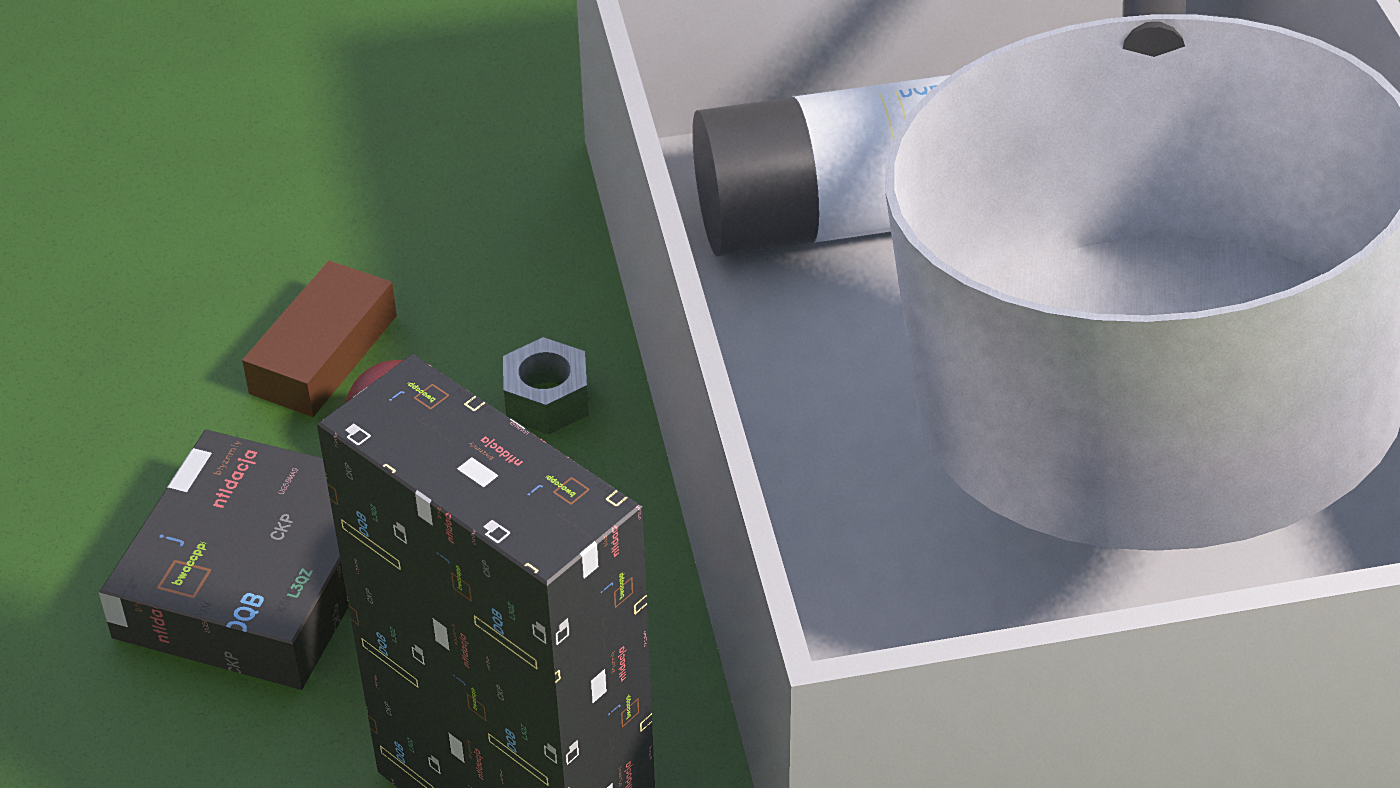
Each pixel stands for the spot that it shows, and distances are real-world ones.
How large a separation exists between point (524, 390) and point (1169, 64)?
274mm

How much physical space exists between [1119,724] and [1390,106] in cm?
21.8

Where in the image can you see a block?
(320, 338)

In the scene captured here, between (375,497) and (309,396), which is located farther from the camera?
(309,396)

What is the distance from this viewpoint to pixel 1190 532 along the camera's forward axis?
807 mm

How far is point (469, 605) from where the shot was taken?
2.464ft

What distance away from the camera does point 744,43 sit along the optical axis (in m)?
1.081

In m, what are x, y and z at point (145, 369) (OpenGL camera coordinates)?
(-0.221, 0.010, -1.017)

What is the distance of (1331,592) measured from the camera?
773 millimetres

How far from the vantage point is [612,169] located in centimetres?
102.0

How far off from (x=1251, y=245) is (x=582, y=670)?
31.8cm

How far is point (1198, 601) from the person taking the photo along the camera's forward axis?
77.2 cm

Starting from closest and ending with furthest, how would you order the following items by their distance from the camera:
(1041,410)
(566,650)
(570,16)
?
(566,650)
(1041,410)
(570,16)

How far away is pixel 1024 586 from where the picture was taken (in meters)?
0.929

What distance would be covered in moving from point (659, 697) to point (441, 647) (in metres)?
0.137

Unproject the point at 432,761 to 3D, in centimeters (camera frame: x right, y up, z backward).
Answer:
(-8.8, -12.1, -83.8)

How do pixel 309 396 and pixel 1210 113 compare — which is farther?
pixel 309 396

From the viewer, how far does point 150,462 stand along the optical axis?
982 millimetres
